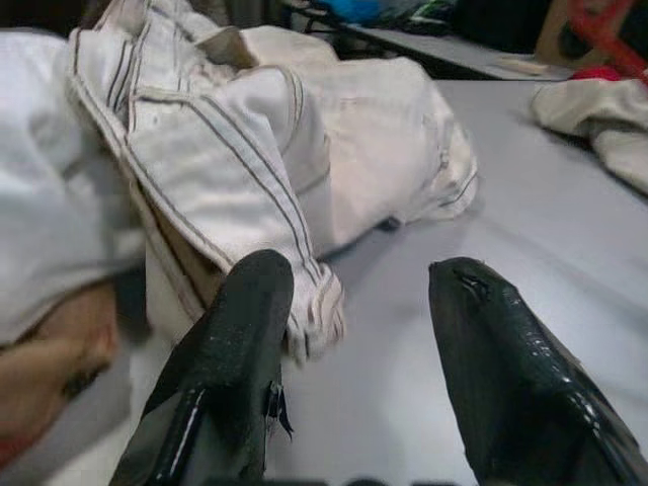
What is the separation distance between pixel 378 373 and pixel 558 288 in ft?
0.51

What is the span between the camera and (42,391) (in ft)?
0.49

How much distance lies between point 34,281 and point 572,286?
12.19 inches

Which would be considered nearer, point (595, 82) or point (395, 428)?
point (395, 428)

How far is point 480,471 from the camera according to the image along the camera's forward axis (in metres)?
0.07

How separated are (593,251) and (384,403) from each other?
0.777ft

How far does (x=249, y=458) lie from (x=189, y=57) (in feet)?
1.10

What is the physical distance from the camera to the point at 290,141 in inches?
6.60

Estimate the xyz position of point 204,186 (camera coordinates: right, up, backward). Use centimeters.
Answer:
(-4.1, 1.9, -13.8)

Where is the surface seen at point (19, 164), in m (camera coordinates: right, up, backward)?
(-0.129, 0.034, -0.173)

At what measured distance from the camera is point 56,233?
0.18 m

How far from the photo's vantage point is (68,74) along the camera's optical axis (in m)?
0.22

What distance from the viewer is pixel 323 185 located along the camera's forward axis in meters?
0.20

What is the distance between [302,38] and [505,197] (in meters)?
0.27

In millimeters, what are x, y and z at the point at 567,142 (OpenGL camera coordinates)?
(314, 134, -535)

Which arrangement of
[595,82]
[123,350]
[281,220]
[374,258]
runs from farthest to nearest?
[595,82]
[374,258]
[123,350]
[281,220]

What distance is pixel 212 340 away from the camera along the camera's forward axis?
0.07m

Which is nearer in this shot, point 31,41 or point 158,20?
point 31,41

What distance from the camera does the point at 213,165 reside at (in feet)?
0.46

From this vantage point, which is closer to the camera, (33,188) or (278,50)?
(33,188)

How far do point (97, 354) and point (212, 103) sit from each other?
0.11 m

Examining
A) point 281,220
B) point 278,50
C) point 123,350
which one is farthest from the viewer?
point 278,50

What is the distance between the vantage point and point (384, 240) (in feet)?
0.98
